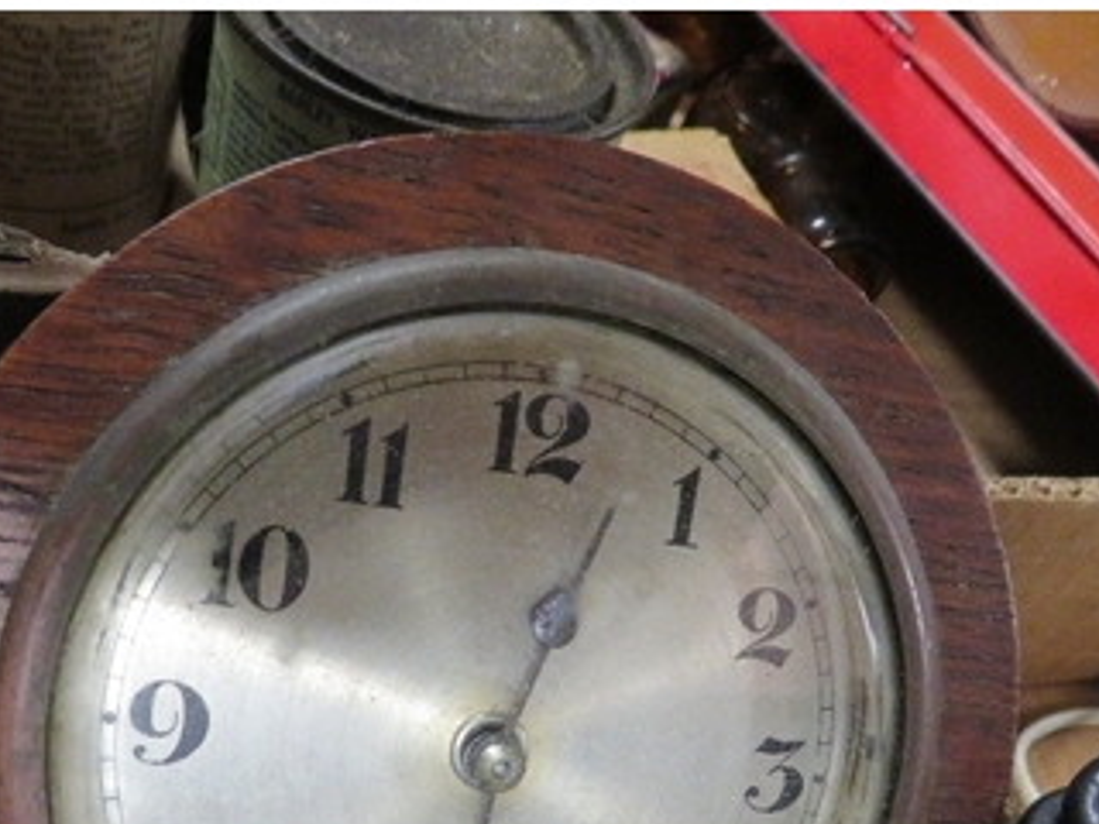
Question: Which object, the metal tin near (413, 80) or the clock face numeral near (259, 568), has more distance to the camera?
Answer: the metal tin

Question: The round clock case near (492, 671) is how far from the camera? A rough figure will do.
Answer: about 34 cm

